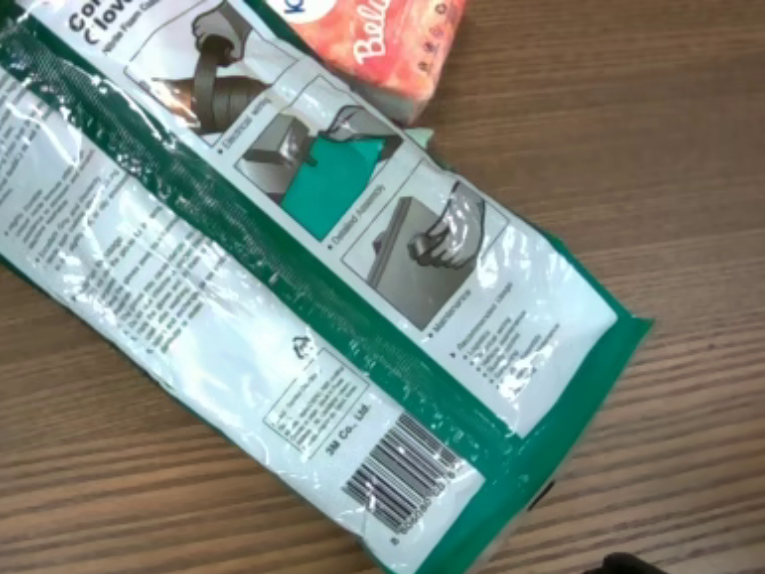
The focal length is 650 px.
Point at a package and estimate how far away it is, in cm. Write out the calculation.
Pixel: (386, 334)
Endpoints: (129, 355), (347, 92)
Size in the image = √((347 − 129)² + (355 − 92)²) = 342 px
Real size ≈ 11.9 cm
Depth = focal length × real size / size in the image = 650 × 11.9 / 342 = 22.6 cm
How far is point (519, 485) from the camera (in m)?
0.238
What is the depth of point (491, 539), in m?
0.237
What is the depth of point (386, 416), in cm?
22.9
